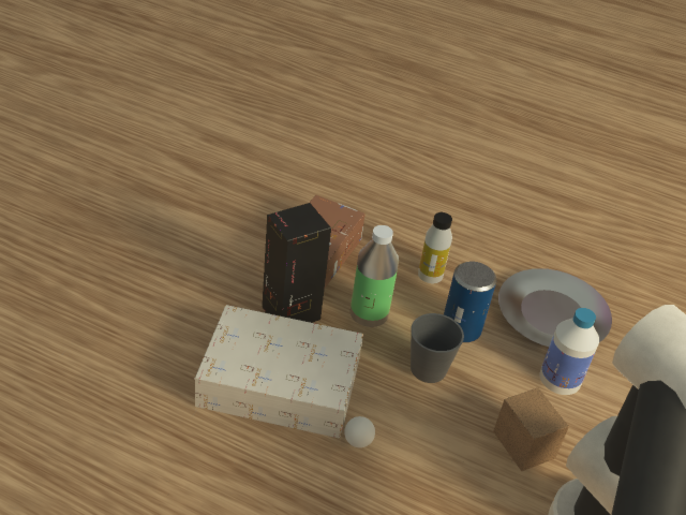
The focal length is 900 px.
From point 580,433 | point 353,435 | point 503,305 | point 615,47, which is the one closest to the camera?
point 353,435

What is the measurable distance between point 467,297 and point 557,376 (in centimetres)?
17.8

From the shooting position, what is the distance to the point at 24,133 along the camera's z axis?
1.73m

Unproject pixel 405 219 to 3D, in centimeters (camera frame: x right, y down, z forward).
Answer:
(11.5, -7.0, 164.6)

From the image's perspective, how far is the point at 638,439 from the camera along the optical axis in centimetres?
93.1

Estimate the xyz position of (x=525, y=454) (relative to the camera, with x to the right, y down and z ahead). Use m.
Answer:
(0.251, 0.270, 1.232)

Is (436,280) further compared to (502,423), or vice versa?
(436,280)

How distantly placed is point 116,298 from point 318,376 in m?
0.38

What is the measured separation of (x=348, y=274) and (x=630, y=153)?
0.74 meters

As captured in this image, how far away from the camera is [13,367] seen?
1.30 metres

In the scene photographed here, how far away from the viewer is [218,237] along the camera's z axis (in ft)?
5.11

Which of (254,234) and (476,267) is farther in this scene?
(254,234)

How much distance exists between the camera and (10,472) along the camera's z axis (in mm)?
1172

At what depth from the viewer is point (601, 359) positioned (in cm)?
143.0

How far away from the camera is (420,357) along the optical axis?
51.96 inches

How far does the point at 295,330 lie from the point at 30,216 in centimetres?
55.0

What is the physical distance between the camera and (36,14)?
2071mm

